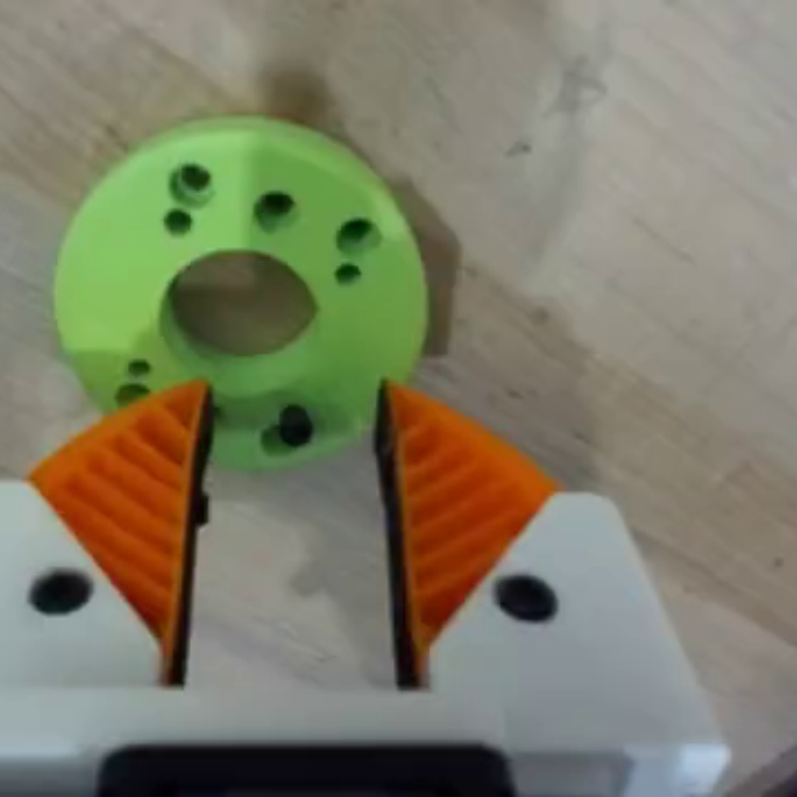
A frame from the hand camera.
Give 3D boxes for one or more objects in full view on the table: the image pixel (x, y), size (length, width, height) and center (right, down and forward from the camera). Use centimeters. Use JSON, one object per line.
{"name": "green ring disc", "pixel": [297, 195], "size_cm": [8.0, 7.6, 3.2], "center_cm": [-3.5, -2.7, 18.7]}

